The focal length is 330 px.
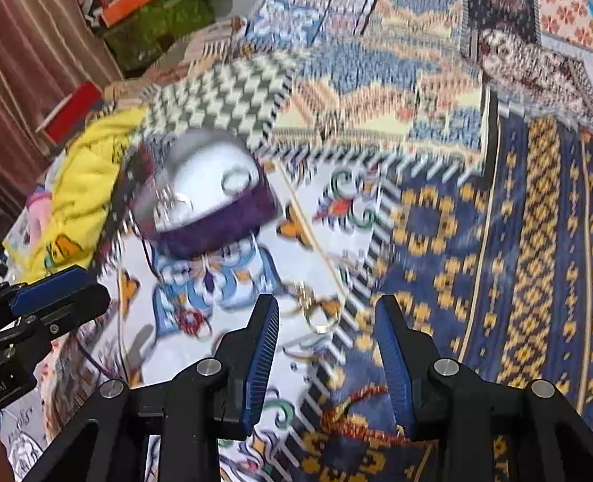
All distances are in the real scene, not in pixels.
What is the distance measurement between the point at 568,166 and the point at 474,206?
0.256 feet

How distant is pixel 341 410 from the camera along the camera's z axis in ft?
0.485

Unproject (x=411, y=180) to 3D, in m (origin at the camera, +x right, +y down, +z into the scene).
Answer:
(0.072, -0.038, 0.195)

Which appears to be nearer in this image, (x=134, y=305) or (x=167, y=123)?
(x=134, y=305)

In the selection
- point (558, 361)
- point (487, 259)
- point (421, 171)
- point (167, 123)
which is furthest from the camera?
point (167, 123)

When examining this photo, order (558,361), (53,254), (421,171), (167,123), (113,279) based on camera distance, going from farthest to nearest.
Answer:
(53,254) > (167,123) > (113,279) > (421,171) > (558,361)

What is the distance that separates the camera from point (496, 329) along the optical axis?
0.150 m

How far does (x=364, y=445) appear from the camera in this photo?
0.446ft

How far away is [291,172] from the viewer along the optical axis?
244 millimetres

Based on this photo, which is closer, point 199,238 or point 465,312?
point 465,312

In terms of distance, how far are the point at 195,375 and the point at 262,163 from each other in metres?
0.204

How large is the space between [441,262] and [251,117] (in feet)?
0.660

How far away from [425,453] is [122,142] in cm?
56.5

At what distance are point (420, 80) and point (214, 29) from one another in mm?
983

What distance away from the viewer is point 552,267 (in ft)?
0.493

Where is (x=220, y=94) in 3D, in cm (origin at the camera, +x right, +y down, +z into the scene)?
(-7.7, -14.3, 29.7)

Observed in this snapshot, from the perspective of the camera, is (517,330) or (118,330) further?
(118,330)

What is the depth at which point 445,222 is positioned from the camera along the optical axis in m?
0.184

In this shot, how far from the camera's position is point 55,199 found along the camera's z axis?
18.50 inches

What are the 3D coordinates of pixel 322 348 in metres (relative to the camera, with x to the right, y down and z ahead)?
(0.013, 0.058, 0.169)

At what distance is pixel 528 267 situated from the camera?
6.23 inches

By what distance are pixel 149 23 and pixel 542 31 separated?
151.1cm

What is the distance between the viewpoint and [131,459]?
56 millimetres
